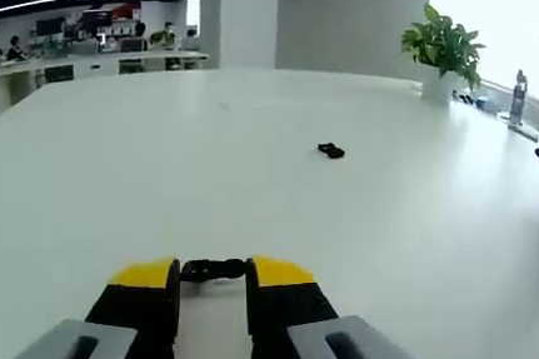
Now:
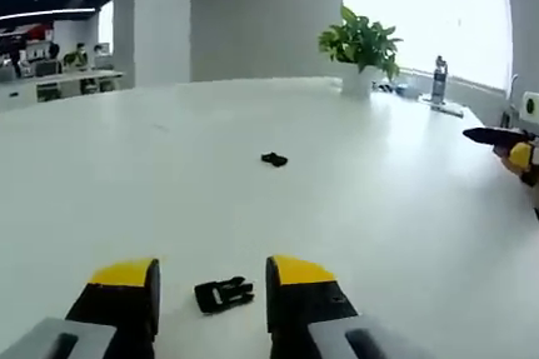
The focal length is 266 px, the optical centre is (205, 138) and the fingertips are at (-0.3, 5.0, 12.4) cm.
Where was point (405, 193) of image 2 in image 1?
[467, 213]
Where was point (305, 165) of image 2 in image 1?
[364, 163]
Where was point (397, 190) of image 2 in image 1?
[458, 209]
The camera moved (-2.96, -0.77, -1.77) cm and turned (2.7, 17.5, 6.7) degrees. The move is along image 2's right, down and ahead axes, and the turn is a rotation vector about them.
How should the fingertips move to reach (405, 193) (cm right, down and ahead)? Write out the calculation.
Same point in image 1: (467, 213)
Lens distortion: too large to triangulate
Estimated depth ≈ 22.4 cm
Right of the camera ≈ 21.8 cm
Down from the camera ≈ 6.0 cm
From the fingertips = (right, down, depth) - fingertips = (21.8, 6.0, 22.4) - (-0.3, 5.0, 12.4) = (22.1, 1.0, 10.0) cm
Between the fingers? no
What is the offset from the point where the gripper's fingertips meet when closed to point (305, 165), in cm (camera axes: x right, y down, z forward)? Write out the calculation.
Same point in image 1: (364, 163)
Lens distortion: too large to triangulate
Estimated depth ≈ 30.5 cm
Right of the camera ≈ 12.2 cm
Down from the camera ≈ 3.3 cm
From the fingertips = (right, down, depth) - fingertips = (12.2, 3.3, 30.5) - (-0.3, 5.0, 12.4) = (12.5, -1.7, 18.1) cm
Between the fingers? no
